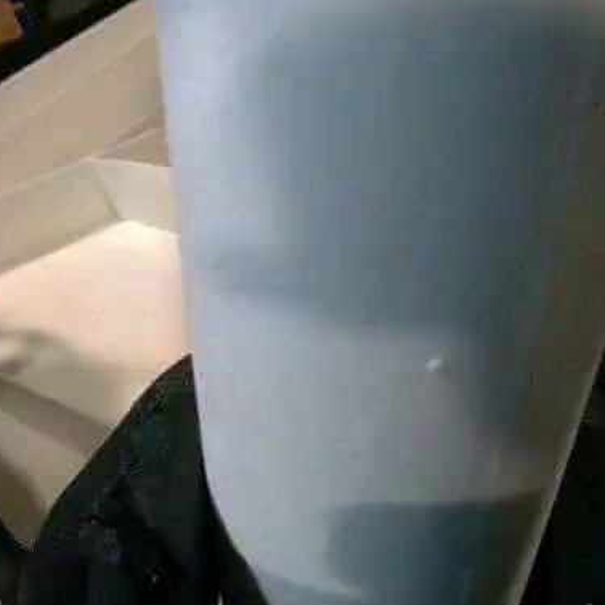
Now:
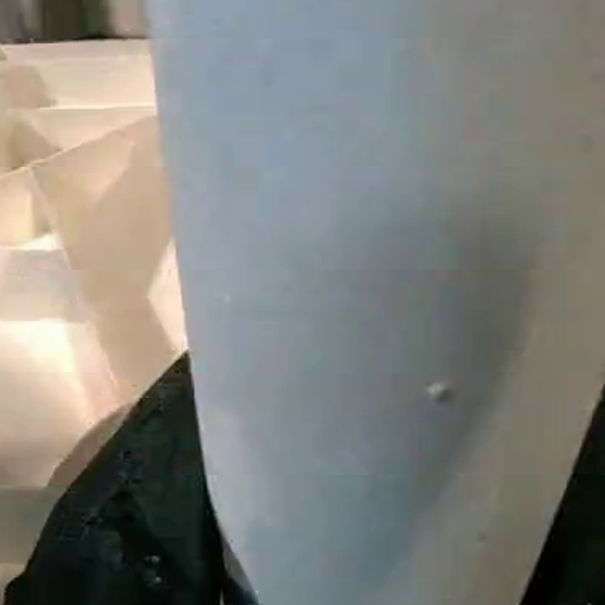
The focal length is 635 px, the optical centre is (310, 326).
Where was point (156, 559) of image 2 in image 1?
on the gripper
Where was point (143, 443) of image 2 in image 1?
on the gripper
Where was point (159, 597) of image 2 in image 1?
on the gripper
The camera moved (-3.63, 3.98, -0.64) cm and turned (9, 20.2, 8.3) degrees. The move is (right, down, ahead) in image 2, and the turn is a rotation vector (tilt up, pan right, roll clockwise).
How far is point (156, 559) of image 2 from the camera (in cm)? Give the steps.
Same point in image 1: it moves with the camera, so can't triangulate
Depth ≈ 6.4 cm
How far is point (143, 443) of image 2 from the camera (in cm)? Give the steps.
Same point in image 1: it moves with the camera, so can't triangulate
Depth ≈ 7.3 cm
